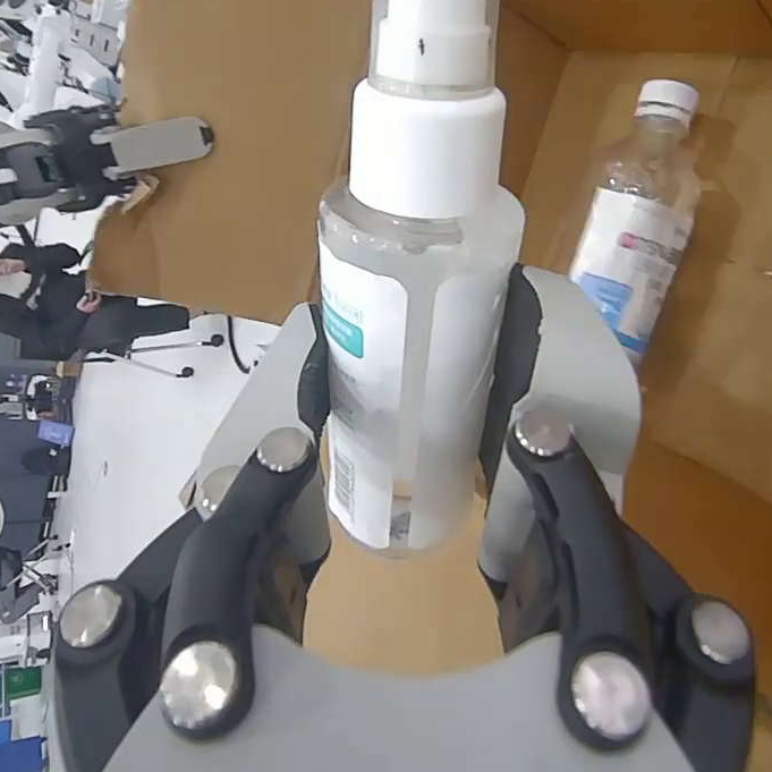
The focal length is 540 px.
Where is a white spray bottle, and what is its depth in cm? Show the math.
Position in the image: (421, 231)
Edges: (320, 215), (523, 215)
Size in pixels = 523 − 320 = 203 px
Physical size ≈ 3.7 cm
Distance = focal length × physical size ÷ size in pixels = 540 × 3.7 ÷ 203 = 9.8 cm
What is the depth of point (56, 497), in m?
4.345
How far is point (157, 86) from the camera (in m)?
0.259
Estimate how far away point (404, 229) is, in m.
0.093
